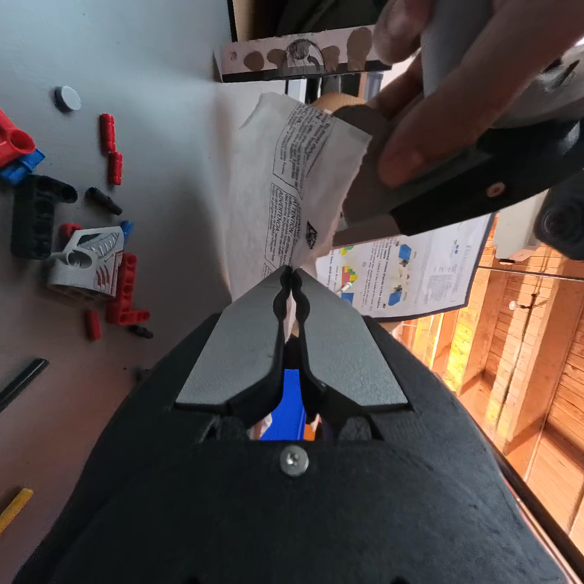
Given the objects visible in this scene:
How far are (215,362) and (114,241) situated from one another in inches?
3.62

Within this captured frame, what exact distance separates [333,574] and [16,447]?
13.6 centimetres

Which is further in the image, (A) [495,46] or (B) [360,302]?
(B) [360,302]

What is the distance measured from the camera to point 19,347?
9.6 centimetres

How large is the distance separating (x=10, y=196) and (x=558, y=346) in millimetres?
4130

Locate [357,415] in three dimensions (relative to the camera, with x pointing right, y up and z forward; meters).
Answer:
(0.017, -0.032, 0.063)

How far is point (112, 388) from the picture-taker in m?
0.142

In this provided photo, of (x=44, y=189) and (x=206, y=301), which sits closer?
(x=44, y=189)

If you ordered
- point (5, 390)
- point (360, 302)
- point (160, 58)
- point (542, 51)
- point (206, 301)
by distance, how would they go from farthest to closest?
1. point (360, 302)
2. point (206, 301)
3. point (160, 58)
4. point (5, 390)
5. point (542, 51)

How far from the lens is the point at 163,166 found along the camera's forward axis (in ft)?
0.520

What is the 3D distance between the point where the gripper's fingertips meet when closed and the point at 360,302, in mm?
282

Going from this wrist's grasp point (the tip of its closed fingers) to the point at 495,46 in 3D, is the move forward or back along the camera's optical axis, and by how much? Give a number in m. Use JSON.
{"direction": "back", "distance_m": 0.082}

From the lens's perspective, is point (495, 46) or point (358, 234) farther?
point (358, 234)

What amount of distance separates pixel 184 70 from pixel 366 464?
9.29 inches

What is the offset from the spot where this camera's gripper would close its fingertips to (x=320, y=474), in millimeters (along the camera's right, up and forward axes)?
(6, -50, -105)

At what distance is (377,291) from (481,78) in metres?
0.355

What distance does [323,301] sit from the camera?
0.104 metres

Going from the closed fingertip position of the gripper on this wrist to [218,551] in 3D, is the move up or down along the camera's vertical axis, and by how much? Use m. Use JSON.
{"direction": "down", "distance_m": 0.055}

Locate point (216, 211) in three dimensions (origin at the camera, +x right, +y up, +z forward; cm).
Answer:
(-7.2, 7.6, 23.3)

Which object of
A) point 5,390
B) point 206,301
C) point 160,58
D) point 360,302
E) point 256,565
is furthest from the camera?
point 360,302

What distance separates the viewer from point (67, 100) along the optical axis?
0.098m

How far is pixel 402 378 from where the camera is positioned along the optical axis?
72mm

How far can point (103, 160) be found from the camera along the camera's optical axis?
119mm

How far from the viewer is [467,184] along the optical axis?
0.096 metres

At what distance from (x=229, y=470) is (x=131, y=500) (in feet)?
0.057

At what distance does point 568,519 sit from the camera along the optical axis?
2497 mm

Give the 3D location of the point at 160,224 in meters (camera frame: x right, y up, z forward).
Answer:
(-0.088, 0.045, 0.163)
